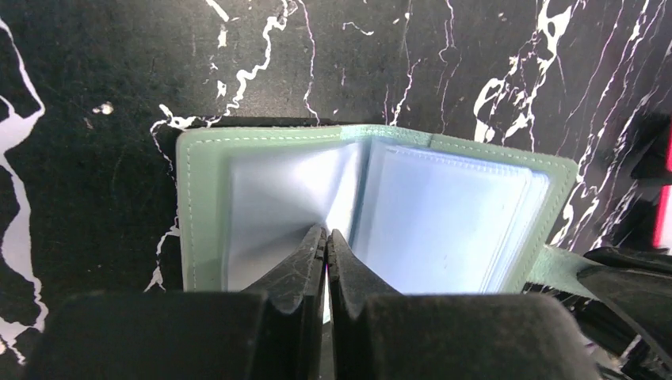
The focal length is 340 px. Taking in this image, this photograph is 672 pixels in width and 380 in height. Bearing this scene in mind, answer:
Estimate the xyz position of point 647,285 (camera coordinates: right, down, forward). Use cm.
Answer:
(12.7, 3.7, 13.6)

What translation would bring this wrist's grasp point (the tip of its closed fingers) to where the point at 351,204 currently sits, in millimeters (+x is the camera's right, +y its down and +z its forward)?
(12, -13, 3)

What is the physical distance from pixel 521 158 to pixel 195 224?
4.87 inches

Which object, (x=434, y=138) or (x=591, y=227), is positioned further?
(x=591, y=227)

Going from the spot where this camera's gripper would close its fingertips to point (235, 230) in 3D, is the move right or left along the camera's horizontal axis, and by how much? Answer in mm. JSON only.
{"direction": "left", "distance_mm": 32}

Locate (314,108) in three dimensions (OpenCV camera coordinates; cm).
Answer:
(-0.6, -3.1, 12.5)

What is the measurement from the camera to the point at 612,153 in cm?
28.1

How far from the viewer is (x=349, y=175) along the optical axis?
0.145 meters

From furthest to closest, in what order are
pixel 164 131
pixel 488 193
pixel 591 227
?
pixel 591 227 → pixel 488 193 → pixel 164 131

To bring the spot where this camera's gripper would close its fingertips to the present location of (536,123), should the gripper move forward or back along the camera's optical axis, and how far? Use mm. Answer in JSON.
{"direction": "forward", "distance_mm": 55}

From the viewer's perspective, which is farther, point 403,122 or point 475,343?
point 403,122

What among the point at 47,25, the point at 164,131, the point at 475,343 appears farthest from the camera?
the point at 164,131

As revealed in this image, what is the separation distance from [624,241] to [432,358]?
52.2cm

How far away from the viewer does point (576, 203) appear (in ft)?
0.945

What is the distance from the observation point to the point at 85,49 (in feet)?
0.279

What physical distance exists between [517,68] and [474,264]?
0.103 metres

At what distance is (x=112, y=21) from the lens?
3.36 inches

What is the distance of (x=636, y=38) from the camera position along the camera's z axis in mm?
220

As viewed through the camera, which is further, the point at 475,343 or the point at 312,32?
the point at 312,32

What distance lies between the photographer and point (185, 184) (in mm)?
110

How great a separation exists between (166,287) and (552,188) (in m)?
0.152

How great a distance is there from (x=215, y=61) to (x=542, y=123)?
0.639 ft

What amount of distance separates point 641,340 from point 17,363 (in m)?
0.510

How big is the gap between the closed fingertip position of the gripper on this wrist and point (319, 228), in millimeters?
10

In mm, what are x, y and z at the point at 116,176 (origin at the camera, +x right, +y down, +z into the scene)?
(-64, -5, 101)

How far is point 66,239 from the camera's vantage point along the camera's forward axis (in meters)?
0.102

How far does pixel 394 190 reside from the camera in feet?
0.469
